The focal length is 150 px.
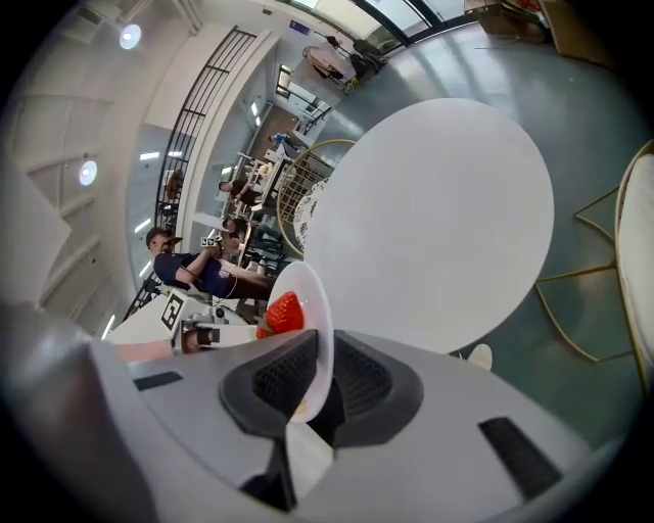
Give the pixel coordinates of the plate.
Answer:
[312, 323]

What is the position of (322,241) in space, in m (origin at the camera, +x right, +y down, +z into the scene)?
(-0.011, -0.042, 0.386)

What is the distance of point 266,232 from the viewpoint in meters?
2.900

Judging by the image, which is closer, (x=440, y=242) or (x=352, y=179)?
(x=440, y=242)

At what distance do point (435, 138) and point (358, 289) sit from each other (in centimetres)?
27.9

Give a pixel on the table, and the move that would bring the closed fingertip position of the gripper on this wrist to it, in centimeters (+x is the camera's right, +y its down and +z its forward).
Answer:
[429, 215], offset (13.9, -10.8, 6.6)

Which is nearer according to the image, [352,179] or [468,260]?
[468,260]

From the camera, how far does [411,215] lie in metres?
0.197

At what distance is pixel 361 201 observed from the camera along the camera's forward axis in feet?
0.987

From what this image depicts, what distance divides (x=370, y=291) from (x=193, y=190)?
5.111 metres

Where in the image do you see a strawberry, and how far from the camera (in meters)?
(284,313), 0.139 meters

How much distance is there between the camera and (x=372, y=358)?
7.0cm

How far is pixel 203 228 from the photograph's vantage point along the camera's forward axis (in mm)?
4118

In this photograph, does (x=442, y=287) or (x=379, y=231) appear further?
(x=379, y=231)

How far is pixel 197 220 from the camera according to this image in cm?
365.1

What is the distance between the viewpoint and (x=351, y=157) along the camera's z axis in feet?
1.251

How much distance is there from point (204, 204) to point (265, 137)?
9.717 ft

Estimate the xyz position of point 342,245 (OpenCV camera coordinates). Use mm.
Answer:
(33, -25, 313)

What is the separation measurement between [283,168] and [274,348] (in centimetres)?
193.1

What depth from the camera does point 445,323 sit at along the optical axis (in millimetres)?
125
